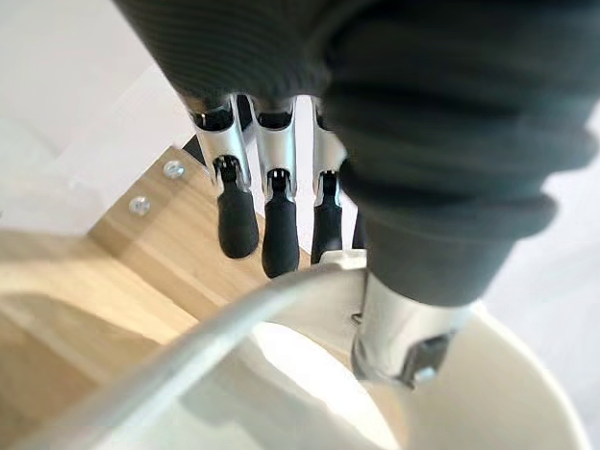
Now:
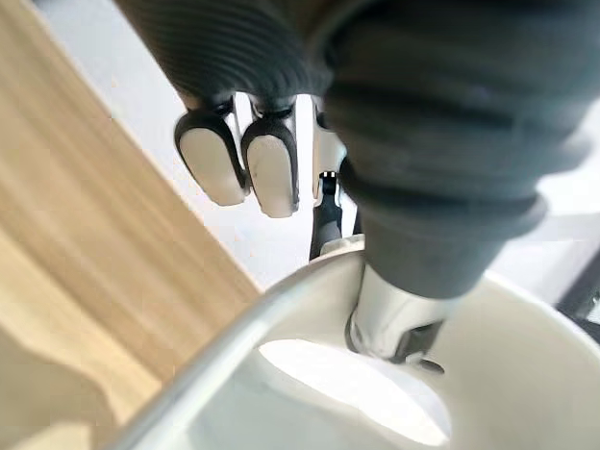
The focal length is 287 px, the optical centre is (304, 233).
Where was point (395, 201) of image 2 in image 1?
on the gripper
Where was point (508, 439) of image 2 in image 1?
out of view
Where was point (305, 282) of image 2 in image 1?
moved
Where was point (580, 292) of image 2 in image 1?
out of view
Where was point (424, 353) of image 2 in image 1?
on the gripper
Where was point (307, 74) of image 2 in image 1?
on the gripper
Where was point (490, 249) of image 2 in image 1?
on the gripper
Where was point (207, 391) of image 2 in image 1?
on the gripper
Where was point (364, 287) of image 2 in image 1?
on the gripper
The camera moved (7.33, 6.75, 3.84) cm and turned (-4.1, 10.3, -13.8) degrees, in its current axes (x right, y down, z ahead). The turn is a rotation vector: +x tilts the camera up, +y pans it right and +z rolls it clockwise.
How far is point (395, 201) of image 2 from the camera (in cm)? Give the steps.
Match in image 1: it moves with the camera, so can't triangulate
Depth by eye ≈ 5.7 cm
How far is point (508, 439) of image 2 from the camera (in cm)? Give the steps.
Match in image 1: out of view, so can't triangulate
Depth by eye ≈ 12.1 cm
